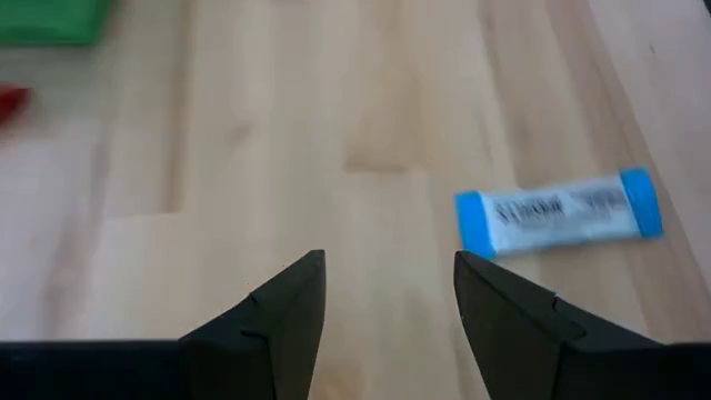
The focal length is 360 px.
Question: Check whether the green basket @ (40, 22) lies right of the TCP. Yes or no?
Answer: no

Question: need the TCP aimed at the green basket, camera frame up or down?
Answer: up

